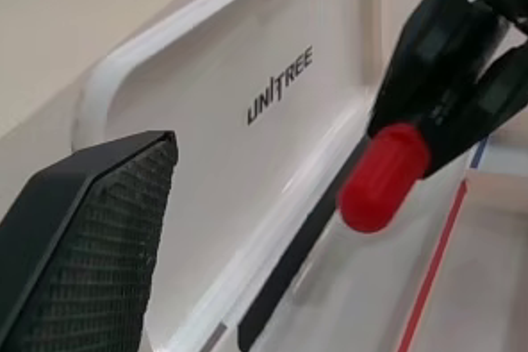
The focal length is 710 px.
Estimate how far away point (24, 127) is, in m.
0.343
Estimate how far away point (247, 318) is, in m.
0.210
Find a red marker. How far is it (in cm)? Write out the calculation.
Location: (396, 158)
Opposite edges: (351, 228), (416, 130)
Size in the image = √((416 − 351)² + (228 − 130)²) = 118 px
True size ≈ 3.6 cm
Depth = focal length × true size / size in the image = 710 × 3.6 / 118 = 21.7 cm
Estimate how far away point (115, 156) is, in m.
0.087
